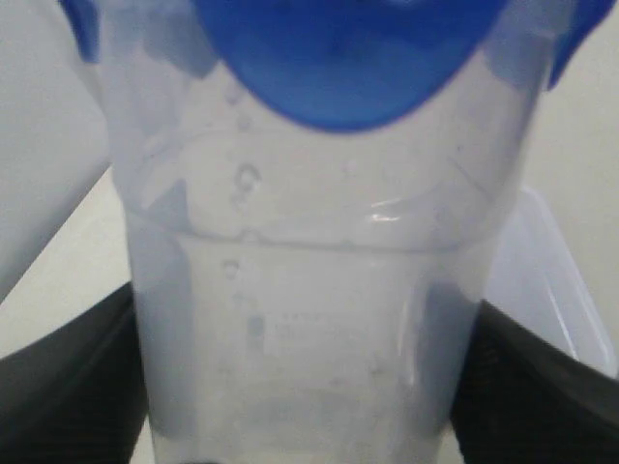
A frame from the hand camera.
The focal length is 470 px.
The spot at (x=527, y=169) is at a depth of 40.2 cm.
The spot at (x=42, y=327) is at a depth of 44.4 cm.
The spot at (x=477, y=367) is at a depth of 9.5 cm.
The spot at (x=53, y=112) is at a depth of 58.9 cm.
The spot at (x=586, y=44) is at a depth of 52.0 cm.
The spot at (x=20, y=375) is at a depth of 7.0 cm.
